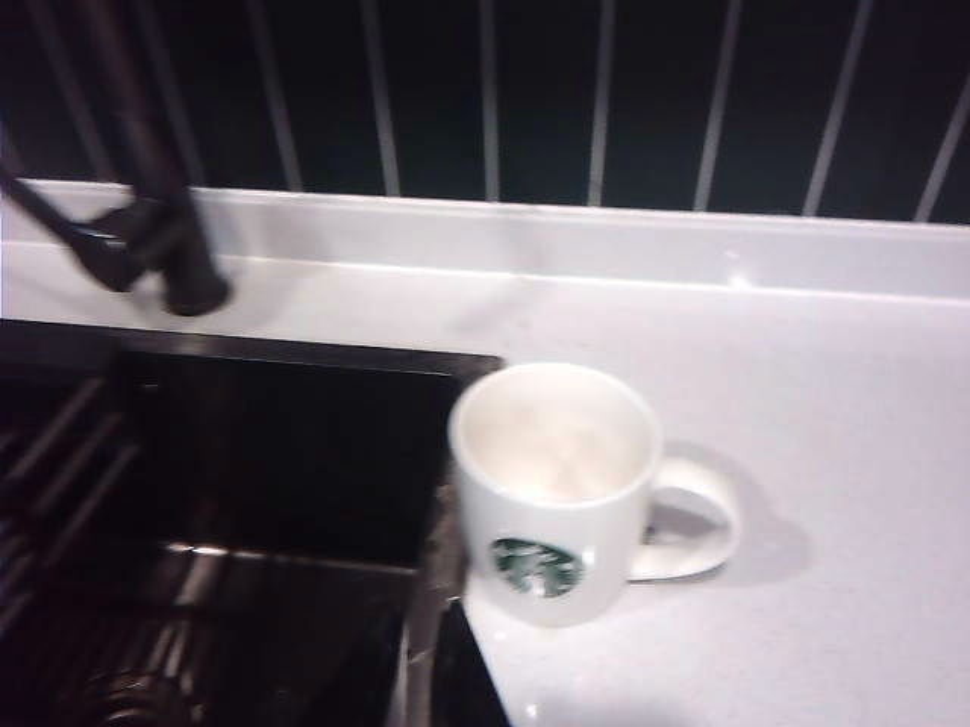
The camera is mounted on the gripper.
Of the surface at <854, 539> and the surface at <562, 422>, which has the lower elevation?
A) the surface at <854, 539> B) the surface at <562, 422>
A
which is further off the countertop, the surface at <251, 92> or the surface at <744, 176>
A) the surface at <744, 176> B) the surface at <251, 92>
B
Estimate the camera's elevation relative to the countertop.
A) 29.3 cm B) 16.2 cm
A
